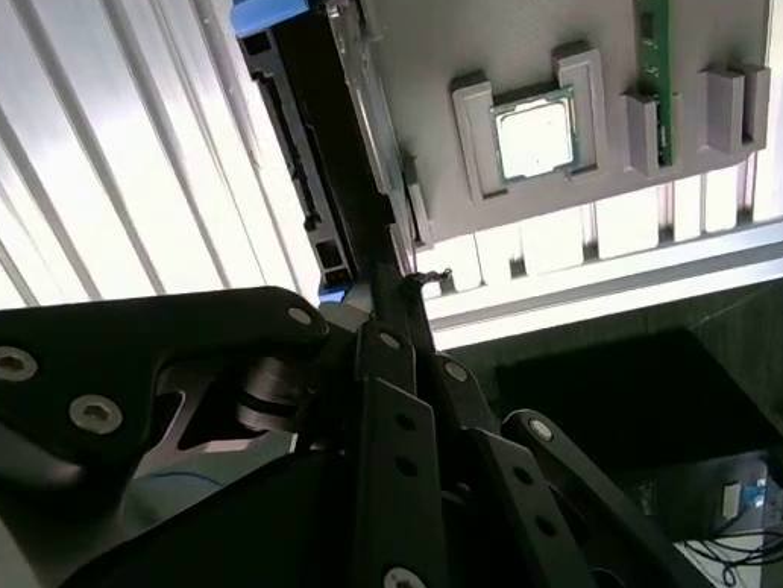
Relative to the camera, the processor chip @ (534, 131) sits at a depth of 10.7 inches.
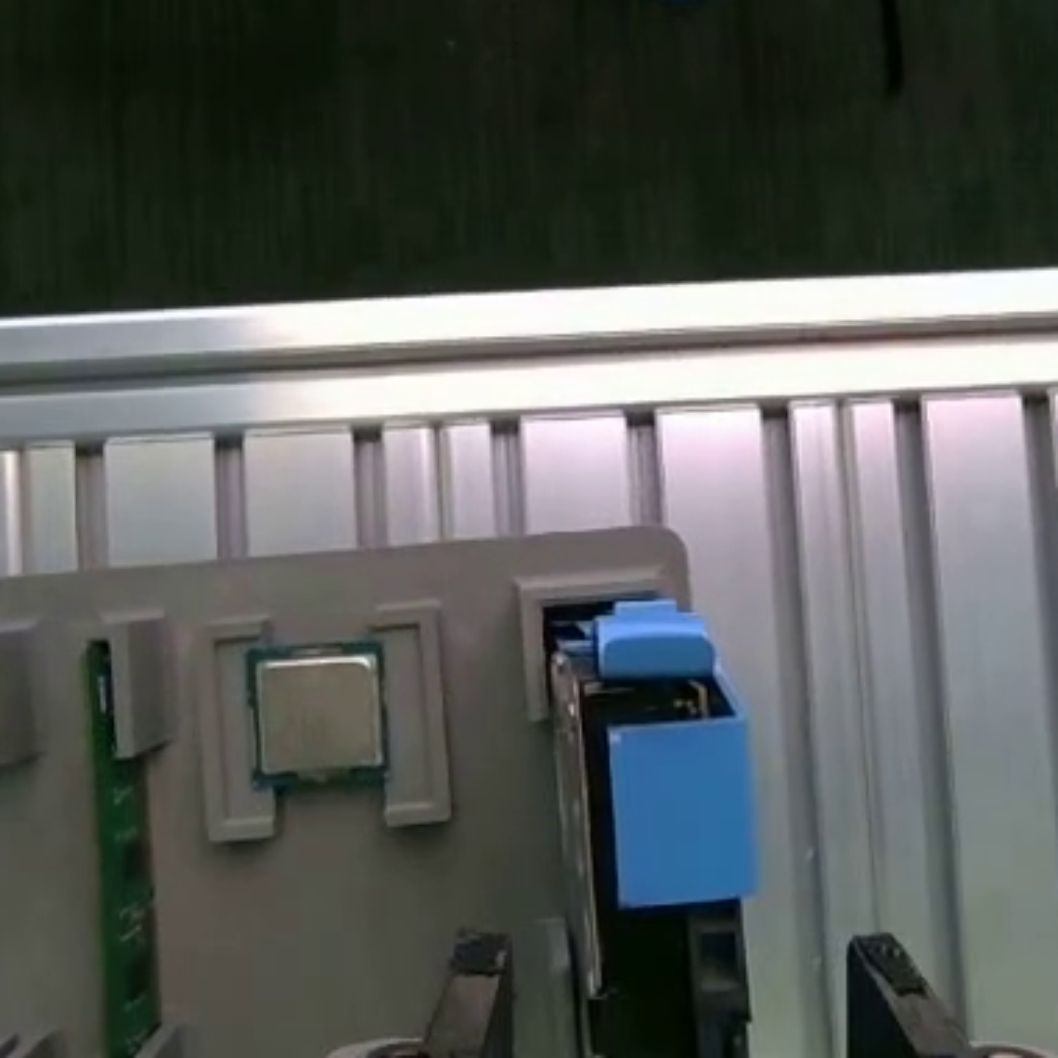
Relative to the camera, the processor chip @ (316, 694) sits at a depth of 11.4 inches.
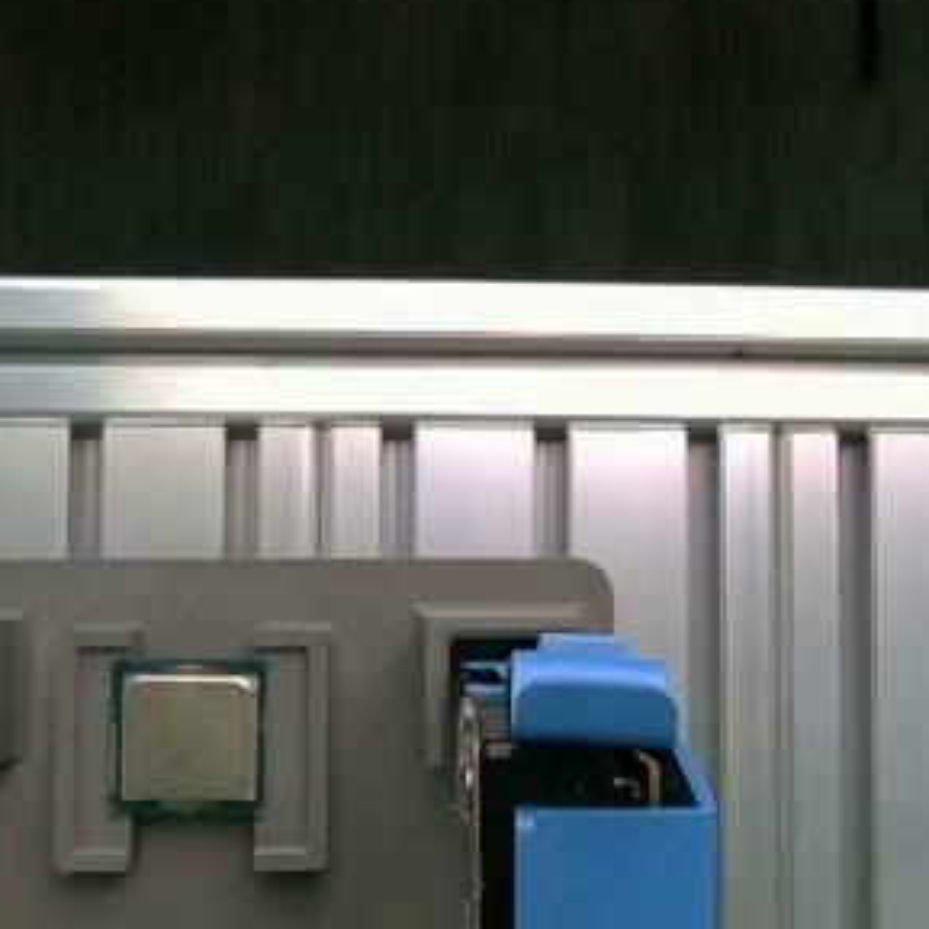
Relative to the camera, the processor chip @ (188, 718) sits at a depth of 11.9 inches.
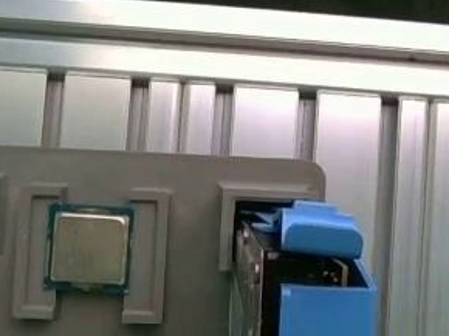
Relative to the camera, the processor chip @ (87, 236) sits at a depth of 10.3 inches.
